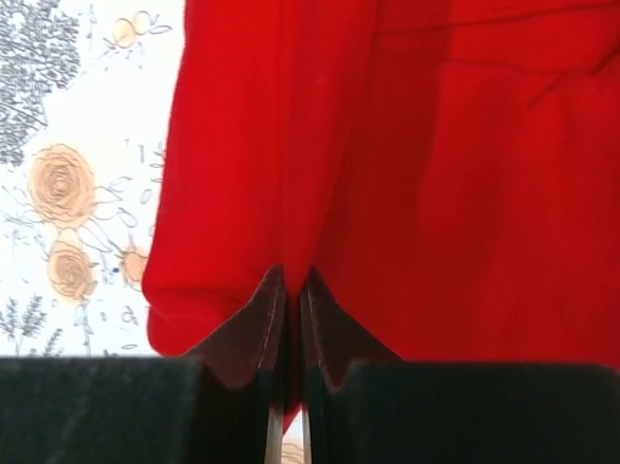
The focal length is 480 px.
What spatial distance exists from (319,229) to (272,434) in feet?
0.298

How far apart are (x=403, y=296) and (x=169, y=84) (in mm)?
129

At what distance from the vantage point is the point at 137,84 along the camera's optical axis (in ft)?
0.666

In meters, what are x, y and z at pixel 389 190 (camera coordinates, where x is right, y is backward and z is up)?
(0.028, -0.172, 0.015)

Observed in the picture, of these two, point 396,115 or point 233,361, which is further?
point 396,115

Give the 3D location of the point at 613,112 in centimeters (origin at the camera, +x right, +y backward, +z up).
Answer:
(9.3, -14.6, 3.7)

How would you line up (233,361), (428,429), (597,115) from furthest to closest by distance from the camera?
(597,115) → (233,361) → (428,429)

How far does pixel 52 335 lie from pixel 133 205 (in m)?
0.085

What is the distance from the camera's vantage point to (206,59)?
17.1 cm

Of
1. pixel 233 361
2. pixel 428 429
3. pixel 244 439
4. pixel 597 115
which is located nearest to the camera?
pixel 428 429

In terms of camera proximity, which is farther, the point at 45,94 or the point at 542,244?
the point at 45,94

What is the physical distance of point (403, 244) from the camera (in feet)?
0.572

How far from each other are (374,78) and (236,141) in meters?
0.053

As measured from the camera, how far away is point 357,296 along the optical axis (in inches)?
7.03

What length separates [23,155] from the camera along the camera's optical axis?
22.6 cm

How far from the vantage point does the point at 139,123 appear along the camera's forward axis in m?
0.206

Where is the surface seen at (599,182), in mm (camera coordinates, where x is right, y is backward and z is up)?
(93, -154, 16)

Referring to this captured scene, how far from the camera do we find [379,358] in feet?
0.267

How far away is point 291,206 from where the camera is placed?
158mm

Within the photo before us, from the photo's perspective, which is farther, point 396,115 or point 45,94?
point 45,94

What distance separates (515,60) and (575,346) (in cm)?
9.8

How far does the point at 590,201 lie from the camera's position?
156mm
